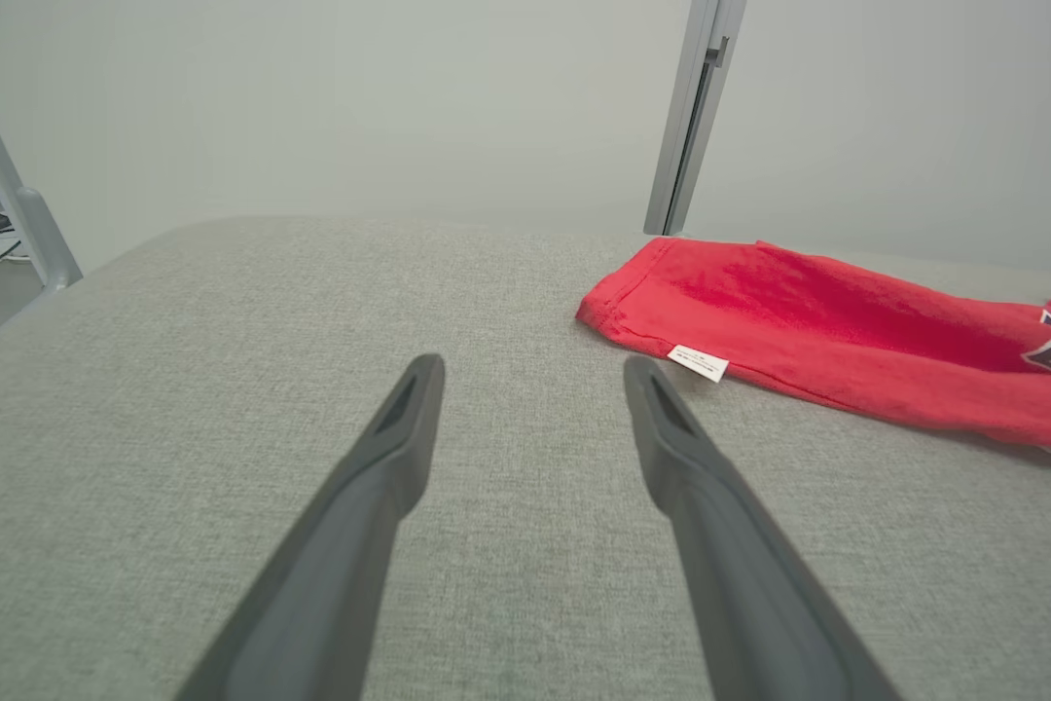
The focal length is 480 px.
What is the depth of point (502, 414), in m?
0.22
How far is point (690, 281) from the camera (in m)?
0.32
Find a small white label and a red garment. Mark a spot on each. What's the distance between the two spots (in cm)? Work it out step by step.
Small white label: pixel (704, 363), depth ≈ 23.5 cm
Red garment: pixel (916, 356), depth ≈ 23.8 cm
Offset across the image ≈ 11.0 cm
Depth offset = 23.8 - 23.5 = 0.3 cm
Total distance = √(offset across the image² + depth offset²) = √(11.0² + 0.3²) = 11.0 cm
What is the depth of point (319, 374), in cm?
23.6
